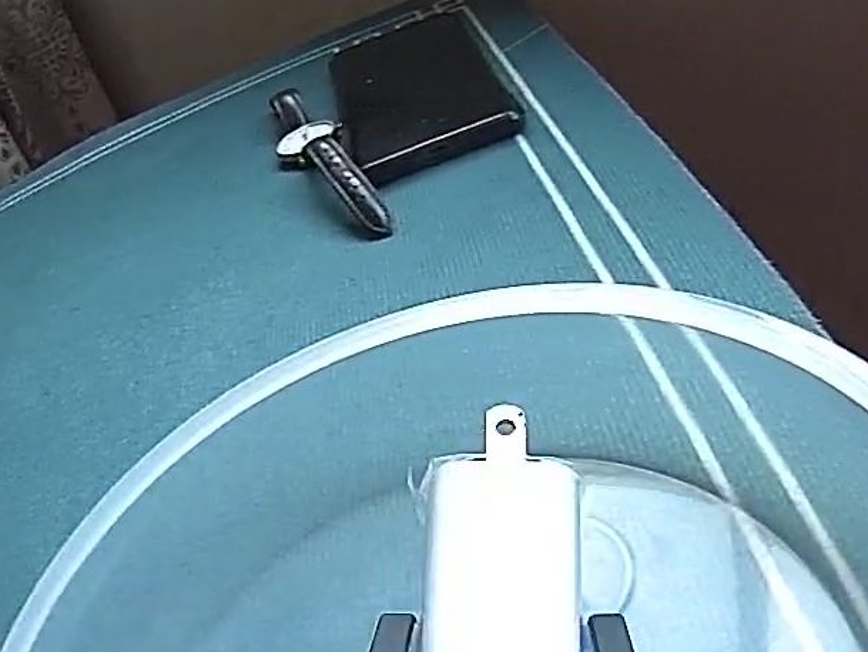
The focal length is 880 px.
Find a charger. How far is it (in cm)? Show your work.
Position in the image: (500, 628)
Endpoints: (424, 604), (579, 604)
Span in pixels = 579 − 424 = 155 px
True span ≈ 2.0 cm
Depth = focal length × true span / span in pixels = 880 × 2.0 / 155 = 11.4 cm
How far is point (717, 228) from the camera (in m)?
0.271
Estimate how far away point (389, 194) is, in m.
0.346
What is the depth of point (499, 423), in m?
0.129
